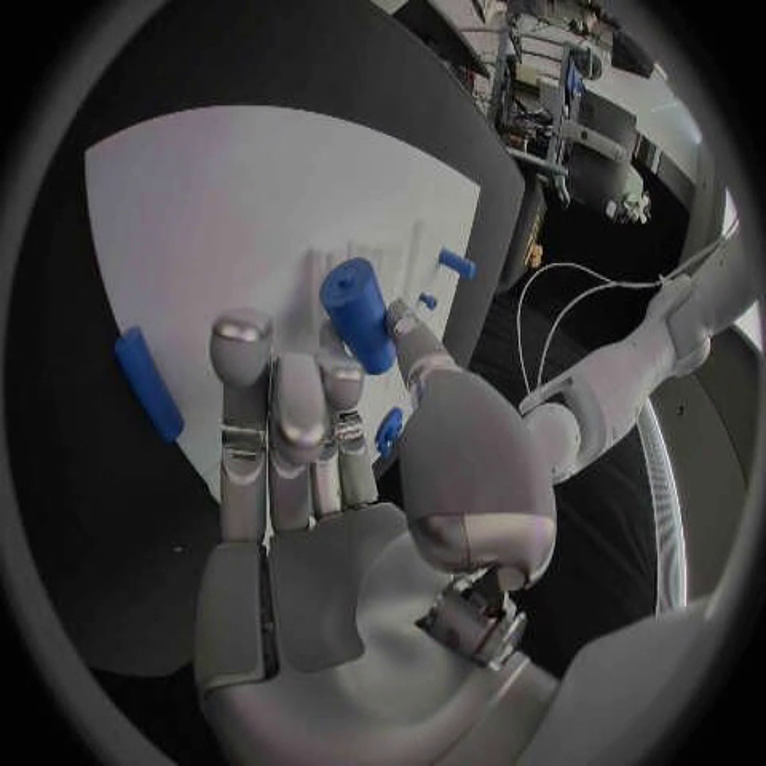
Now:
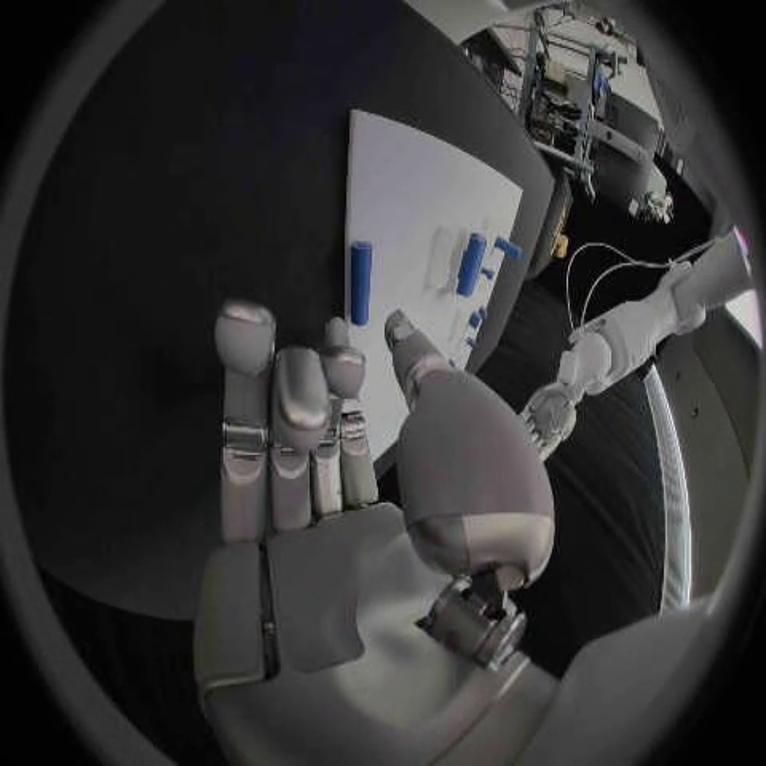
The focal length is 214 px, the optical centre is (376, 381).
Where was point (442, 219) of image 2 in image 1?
[319, 237]
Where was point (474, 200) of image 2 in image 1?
[389, 199]
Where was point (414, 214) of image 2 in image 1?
[246, 246]
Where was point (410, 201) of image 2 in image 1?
[232, 228]
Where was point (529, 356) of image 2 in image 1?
[504, 371]
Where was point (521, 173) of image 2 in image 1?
[476, 164]
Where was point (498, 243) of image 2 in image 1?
[444, 258]
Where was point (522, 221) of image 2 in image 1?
[485, 227]
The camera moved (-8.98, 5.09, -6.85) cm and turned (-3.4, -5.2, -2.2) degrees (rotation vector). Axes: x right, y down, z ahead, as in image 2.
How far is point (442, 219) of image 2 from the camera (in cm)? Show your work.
Same point in image 1: (319, 237)
Lens distortion: too large to triangulate
Estimated depth ≈ 18.8 cm
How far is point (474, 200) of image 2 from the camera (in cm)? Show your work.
Same point in image 1: (389, 199)
Lens distortion: too large to triangulate
Estimated depth ≈ 20.5 cm
